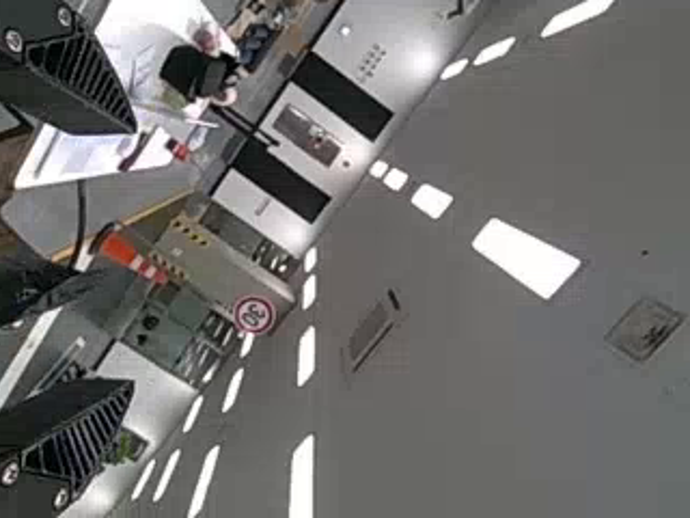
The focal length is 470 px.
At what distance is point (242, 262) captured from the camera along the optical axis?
804.7 centimetres

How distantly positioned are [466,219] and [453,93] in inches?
160.61

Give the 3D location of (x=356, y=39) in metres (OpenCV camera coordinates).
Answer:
(0.216, -4.367, 9.300)

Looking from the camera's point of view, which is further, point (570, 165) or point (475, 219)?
point (475, 219)

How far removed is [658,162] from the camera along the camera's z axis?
2.554 m

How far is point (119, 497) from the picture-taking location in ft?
28.929

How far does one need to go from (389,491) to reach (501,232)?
6.372 ft

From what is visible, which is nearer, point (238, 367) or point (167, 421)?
point (238, 367)

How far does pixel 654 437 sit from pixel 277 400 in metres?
4.383

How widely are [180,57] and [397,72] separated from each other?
8.920 meters

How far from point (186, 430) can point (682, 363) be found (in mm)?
9417

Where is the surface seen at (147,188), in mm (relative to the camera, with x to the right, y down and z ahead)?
(-2391, -849, 5442)

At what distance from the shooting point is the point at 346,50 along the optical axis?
9315 millimetres

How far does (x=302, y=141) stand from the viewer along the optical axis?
9.543 m

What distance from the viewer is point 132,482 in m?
9.015

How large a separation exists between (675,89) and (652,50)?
0.691 m

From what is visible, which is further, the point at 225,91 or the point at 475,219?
the point at 475,219

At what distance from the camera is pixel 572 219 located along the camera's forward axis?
9.481ft

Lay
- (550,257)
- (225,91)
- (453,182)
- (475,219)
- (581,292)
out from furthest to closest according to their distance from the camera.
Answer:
(453,182) → (475,219) → (550,257) → (581,292) → (225,91)

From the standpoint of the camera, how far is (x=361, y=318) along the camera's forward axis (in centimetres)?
484.2

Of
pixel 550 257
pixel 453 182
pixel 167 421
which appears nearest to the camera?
pixel 550 257

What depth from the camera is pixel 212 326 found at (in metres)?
10.802

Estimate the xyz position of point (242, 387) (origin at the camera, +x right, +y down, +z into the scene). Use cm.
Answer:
(-167.3, 208.5, 745.6)
